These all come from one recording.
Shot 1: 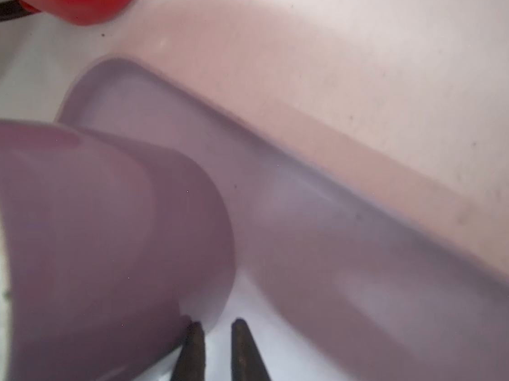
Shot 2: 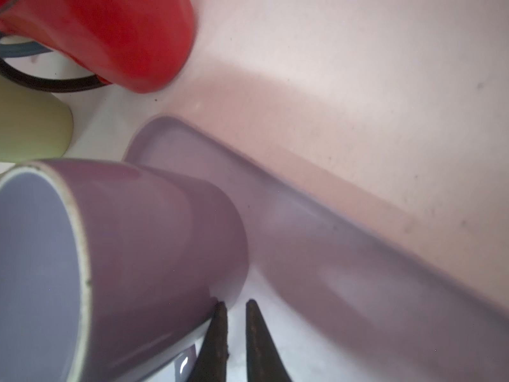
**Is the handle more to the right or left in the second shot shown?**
left

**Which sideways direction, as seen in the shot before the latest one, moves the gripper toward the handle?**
left

